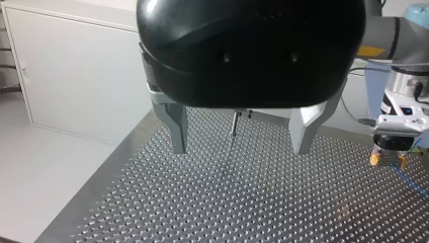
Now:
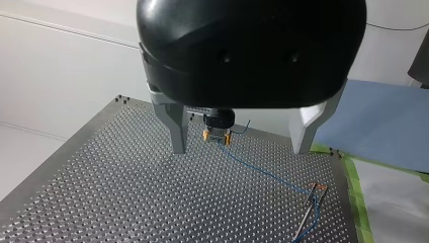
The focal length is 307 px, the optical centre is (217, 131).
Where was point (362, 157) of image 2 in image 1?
out of view
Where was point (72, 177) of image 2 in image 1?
[129, 191]
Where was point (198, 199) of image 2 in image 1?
[279, 216]
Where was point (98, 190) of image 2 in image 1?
[161, 206]
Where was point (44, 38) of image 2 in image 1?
[80, 35]
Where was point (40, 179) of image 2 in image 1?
[94, 194]
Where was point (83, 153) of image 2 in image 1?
[138, 160]
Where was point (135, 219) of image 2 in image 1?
out of view
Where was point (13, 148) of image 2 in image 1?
[52, 151]
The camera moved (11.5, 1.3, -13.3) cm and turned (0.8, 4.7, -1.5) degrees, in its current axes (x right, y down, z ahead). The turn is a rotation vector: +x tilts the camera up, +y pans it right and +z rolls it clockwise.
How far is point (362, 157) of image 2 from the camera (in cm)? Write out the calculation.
Same point in image 1: out of view, so can't triangulate
Depth by eye ≈ 110.1 cm
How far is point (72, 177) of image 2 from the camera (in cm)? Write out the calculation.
Same point in image 1: (129, 191)
Lens distortion: small
With the camera's turn undone = (129, 191) rotated by (-0.8, -4.7, 1.5) degrees = (99, 194)
Disparity in x = 99 - 72 = 27 px
Pixels from centre = 99 - 217 = -118 px
Depth = (focal length · move right - pixels from centre · move ahead) / disparity = (307 · 11.5 - (-118) · (-13.3)) / 27 = (3530.5 - 1569.4) / 27 = 1961.1 / 27 = 72.6 cm
